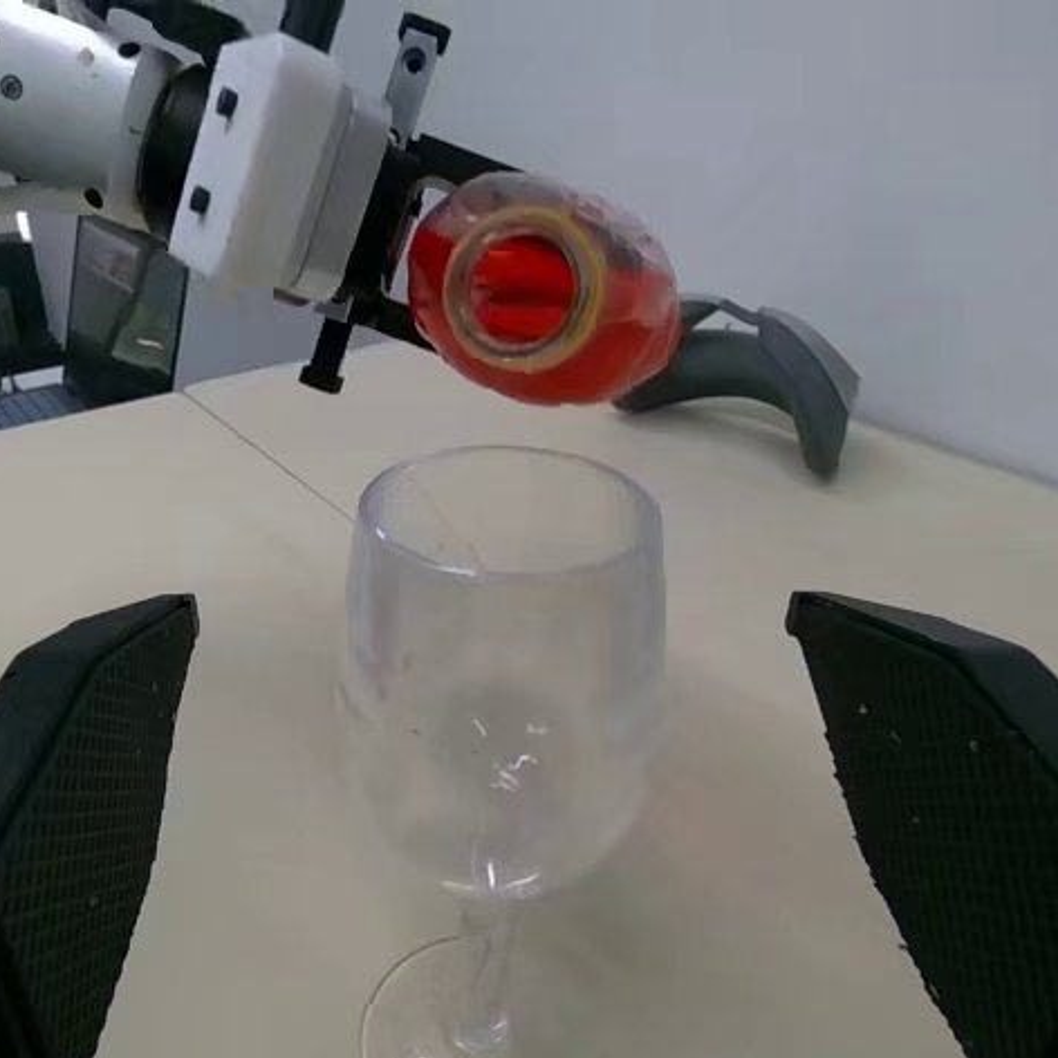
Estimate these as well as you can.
[INFO] the bottle seen at (539, 285) width across (meters): 0.047
[INFO] length estimate for the bottle seen at (539, 285) (meters): 0.067
[INFO] the bottle seen at (539, 285) z-depth (meters): 0.194
